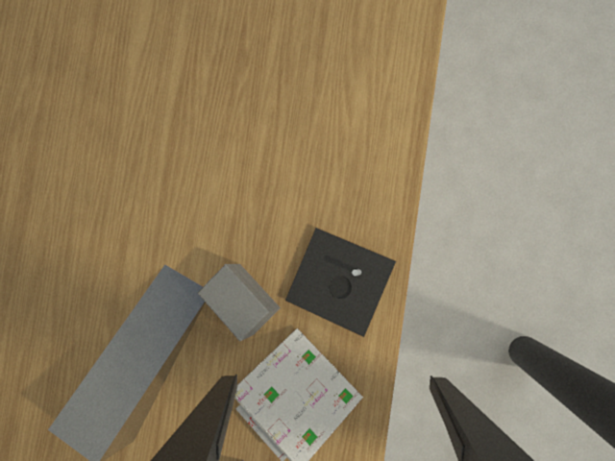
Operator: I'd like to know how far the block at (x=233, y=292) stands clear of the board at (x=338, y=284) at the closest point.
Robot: 12mm
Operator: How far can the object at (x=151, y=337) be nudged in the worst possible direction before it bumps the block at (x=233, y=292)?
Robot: 5mm
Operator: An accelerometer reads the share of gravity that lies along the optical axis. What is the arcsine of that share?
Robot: 77 deg
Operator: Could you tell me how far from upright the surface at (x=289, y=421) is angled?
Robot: 57 deg
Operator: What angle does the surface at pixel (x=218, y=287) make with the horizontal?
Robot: 0 deg
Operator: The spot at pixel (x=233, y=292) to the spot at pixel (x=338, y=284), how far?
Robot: 118mm
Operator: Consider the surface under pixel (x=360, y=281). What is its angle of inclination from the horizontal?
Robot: 0 deg
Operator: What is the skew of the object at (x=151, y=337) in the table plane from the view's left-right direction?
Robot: 62 deg
